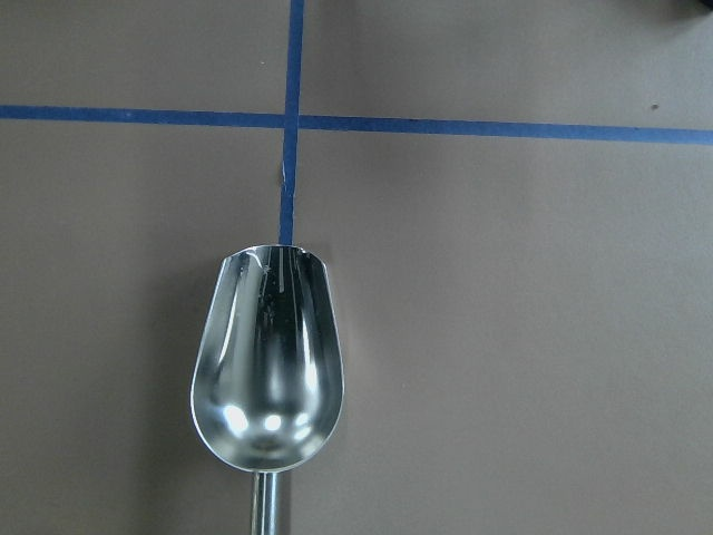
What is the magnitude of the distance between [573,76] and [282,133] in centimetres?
21.5

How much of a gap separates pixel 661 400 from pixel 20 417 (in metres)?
0.463

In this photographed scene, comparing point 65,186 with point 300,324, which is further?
point 65,186

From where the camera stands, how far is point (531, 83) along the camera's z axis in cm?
37.3

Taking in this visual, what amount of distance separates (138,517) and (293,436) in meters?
0.142

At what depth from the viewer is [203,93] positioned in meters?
0.375

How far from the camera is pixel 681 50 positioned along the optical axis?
372 mm

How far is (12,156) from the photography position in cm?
37.6

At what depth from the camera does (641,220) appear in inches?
14.60

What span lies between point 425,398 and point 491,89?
228mm

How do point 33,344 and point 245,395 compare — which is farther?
point 33,344

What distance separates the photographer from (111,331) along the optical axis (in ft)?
1.226

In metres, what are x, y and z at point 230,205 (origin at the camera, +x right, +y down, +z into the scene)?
(-0.093, -0.044, 0.374)

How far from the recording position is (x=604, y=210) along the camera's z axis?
0.371 meters

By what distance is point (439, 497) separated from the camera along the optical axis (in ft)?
1.211

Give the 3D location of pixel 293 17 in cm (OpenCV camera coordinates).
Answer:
(-4.7, -18.1, 37.5)

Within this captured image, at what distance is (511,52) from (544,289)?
0.566 ft

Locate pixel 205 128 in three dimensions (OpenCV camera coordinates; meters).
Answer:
(-0.111, -0.100, 0.375)

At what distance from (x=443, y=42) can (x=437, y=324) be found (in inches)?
8.05

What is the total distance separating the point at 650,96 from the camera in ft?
1.220
